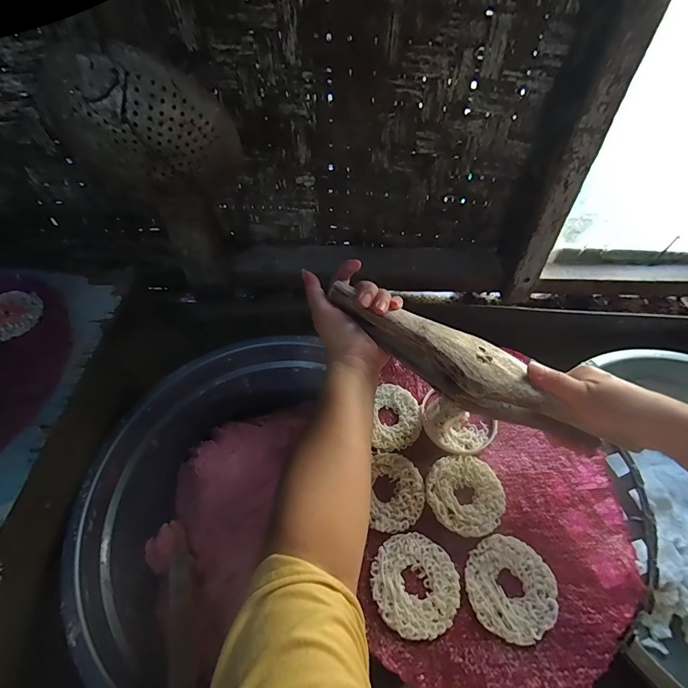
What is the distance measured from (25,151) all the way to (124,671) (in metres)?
0.690

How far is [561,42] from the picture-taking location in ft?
1.510

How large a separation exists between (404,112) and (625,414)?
46.9cm

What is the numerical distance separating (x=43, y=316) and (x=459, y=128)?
59.8cm

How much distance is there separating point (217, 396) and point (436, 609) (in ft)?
1.211

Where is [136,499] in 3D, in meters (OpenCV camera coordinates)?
(-0.252, 0.189, 0.468)

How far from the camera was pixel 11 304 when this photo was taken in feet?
1.520

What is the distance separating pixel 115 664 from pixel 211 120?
1.672ft

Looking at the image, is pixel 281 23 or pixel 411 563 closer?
pixel 411 563

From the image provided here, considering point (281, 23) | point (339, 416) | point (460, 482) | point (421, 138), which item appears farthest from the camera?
point (421, 138)

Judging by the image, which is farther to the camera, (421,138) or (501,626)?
(421,138)

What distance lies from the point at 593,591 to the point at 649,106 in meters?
0.936

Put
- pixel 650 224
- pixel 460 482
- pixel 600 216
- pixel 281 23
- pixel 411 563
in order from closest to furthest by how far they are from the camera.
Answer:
pixel 411 563 → pixel 460 482 → pixel 281 23 → pixel 650 224 → pixel 600 216

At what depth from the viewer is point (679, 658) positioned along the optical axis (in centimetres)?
46.1

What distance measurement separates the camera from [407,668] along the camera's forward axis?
313 millimetres

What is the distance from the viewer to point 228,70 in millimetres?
506

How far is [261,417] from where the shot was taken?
585 mm

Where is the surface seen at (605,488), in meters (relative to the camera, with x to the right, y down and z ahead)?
(0.274, 0.151, 0.404)

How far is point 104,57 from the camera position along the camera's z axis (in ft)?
1.055

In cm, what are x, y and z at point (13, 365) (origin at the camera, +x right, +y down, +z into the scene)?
(-35.9, 2.4, 41.8)

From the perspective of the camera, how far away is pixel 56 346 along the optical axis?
1.427ft

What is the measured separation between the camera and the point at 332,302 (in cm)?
39.5

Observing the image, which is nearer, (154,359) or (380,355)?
(380,355)
